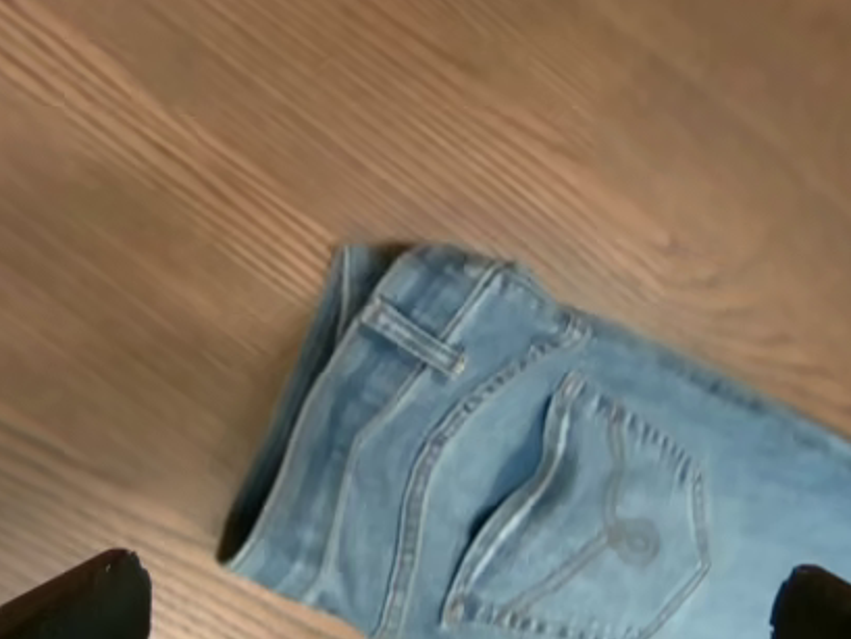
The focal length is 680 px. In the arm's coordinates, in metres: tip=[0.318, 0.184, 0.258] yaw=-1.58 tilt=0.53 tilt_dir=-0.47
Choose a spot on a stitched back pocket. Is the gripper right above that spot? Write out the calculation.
Stitched back pocket: at (581, 569)
Where the gripper would land: (338, 419)
Offset right in the picture: about 0.139 m
Offset up in the picture: about -0.090 m
Picture right, in the arm's axes = (cos(yaw), sin(yaw)) = (cos(-1.58), sin(-1.58)) = (-0.009, -1.000)
Picture up, in the arm's axes = (-sin(yaw), cos(yaw)) = (1.000, -0.009)
Move = offset right * picture right + offset up * picture up = 0.139 * (-0.009, -1.000) + (-0.090) * (1.000, -0.009) = (-0.091, -0.138) m
New position = tip + move = (0.318, 0.184) + (-0.091, -0.138) = (0.227, 0.046) m
Length of the move = sqrt((-0.091)^2 + (-0.138)^2) = 0.165 m
Lined up (within 0.02 m)? 0.165 >= 0.02, so no
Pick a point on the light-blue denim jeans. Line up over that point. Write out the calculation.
Light-blue denim jeans: at (531, 496)
Where the gripper would land: (338, 419)
Offset right in the picture: about 0.107 m
Offset up in the picture: about -0.046 m
Picture right, in the arm's axes = (cos(yaw), sin(yaw)) = (cos(-1.58), sin(-1.58)) = (-0.009, -1.000)
Picture up, in the arm's axes = (-sin(yaw), cos(yaw)) = (1.000, -0.009)
Move = offset right * picture right + offset up * picture up = 0.107 * (-0.009, -1.000) + (-0.046) * (1.000, -0.009) = (-0.047, -0.107) m
New position = tip + move = (0.318, 0.184) + (-0.047, -0.107) = (0.271, 0.077) m
Length of the move = sqrt((-0.047)^2 + (-0.107)^2) = 0.117 m
Lined up before moving (within 0.02 m)? 0.117 >= 0.02, so no
